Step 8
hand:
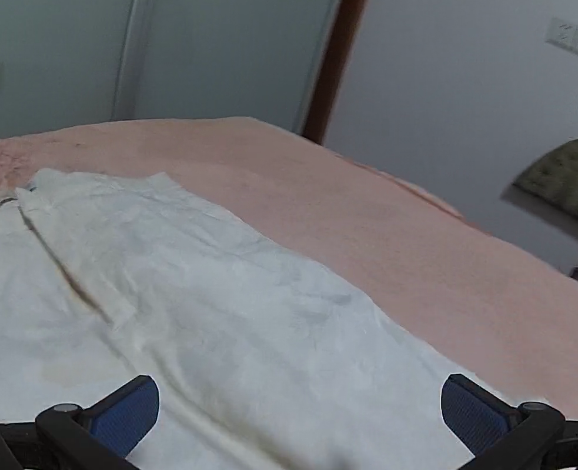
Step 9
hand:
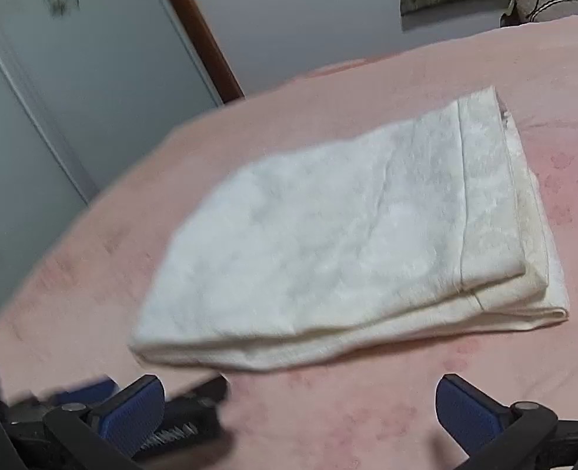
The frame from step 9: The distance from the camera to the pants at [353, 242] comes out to 28 cm.
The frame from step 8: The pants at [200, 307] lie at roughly 28 cm from the camera.
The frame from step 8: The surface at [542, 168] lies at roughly 119 cm from the camera.
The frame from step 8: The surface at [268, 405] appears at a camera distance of 23 cm.
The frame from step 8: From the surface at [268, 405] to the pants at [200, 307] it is 8 cm.
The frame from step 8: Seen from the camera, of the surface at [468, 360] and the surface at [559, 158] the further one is the surface at [559, 158].
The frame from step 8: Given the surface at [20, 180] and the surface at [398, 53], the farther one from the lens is the surface at [398, 53].
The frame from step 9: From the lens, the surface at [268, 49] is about 161 cm away.
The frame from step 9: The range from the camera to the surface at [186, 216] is 48 cm.
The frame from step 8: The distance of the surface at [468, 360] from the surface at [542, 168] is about 108 cm.
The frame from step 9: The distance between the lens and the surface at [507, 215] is 22 cm.
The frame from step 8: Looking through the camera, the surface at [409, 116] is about 149 cm away.
